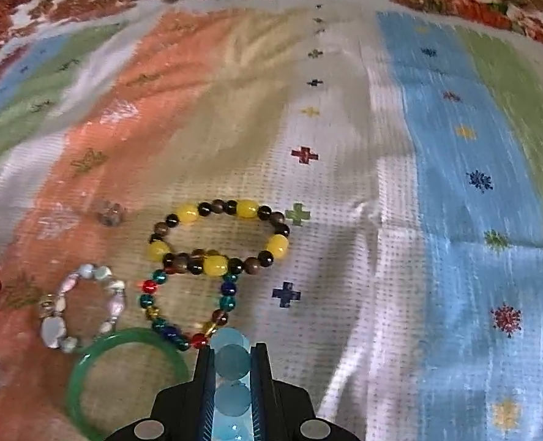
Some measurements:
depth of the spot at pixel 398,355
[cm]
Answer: 18.9 centimetres
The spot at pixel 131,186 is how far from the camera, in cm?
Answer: 28.4 centimetres
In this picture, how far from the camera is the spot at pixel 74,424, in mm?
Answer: 169 millimetres
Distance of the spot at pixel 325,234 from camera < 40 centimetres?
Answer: yes
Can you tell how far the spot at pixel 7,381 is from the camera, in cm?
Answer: 18.3 centimetres
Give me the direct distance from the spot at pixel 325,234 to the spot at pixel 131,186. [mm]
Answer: 156 millimetres
